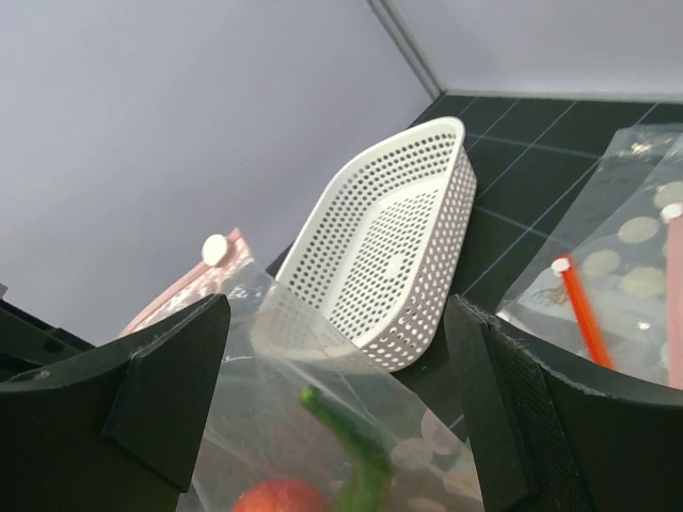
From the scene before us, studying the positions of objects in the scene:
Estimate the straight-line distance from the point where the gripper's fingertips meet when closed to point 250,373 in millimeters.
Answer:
68

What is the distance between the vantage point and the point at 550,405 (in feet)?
0.248

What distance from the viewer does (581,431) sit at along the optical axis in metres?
0.066

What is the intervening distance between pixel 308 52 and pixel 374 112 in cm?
16.8

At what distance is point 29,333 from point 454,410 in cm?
31.5

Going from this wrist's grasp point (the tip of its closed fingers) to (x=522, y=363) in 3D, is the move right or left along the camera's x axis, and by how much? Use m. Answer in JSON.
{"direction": "right", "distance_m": 0.041}

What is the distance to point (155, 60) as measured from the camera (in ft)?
2.249

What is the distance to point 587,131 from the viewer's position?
477 mm

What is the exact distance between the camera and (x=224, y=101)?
0.742 metres

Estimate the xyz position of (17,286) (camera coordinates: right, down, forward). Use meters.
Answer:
(-0.591, 0.056, 0.751)

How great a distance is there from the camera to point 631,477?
0.058 metres

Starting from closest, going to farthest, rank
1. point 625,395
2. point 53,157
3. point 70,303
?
point 625,395 < point 53,157 < point 70,303

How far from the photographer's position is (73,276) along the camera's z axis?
77.2cm

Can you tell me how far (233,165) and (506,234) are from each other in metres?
0.528

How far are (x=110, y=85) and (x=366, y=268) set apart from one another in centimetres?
51.9

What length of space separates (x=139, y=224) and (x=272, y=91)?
349 millimetres

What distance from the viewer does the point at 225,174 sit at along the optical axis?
78.9cm

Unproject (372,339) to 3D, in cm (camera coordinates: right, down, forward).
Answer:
(2.6, 7.3, 36.1)

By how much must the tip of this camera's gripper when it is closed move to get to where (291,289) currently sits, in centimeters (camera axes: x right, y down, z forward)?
(-6.5, 2.7, 40.7)

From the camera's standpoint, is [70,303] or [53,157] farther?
[70,303]

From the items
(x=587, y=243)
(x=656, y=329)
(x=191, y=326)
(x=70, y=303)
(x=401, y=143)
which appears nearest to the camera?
(x=191, y=326)

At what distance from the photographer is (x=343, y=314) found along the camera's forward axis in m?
0.547

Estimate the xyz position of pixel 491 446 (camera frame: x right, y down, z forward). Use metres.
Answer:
(0.038, 0.048, 0.105)

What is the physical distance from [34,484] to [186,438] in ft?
0.172

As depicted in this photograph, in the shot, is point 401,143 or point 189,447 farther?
point 401,143

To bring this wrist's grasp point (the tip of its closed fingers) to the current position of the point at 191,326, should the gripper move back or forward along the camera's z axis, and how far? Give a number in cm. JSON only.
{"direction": "back", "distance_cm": 3.6}

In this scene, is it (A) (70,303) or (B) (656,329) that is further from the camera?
(A) (70,303)
